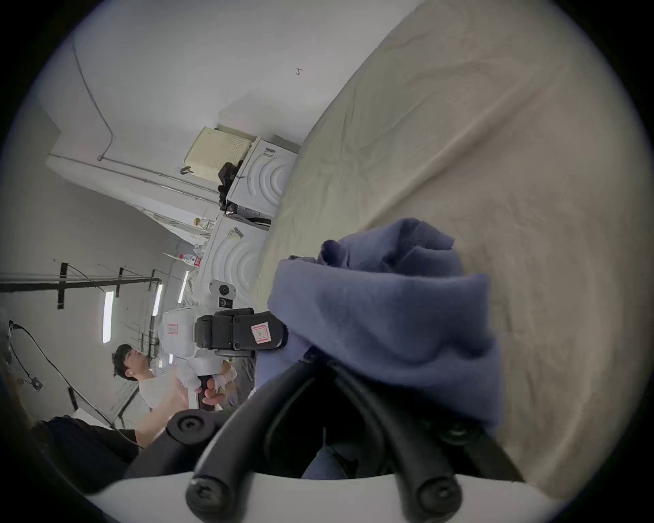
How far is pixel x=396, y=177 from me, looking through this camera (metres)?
About 0.143 m.
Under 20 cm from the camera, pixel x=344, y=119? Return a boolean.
False
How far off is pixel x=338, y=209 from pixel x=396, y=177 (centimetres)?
Close to 10.2 cm.
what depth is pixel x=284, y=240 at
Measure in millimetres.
499 mm.
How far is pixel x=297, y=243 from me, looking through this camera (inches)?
I'd say 14.4 in.
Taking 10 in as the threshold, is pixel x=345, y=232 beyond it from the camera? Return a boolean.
False
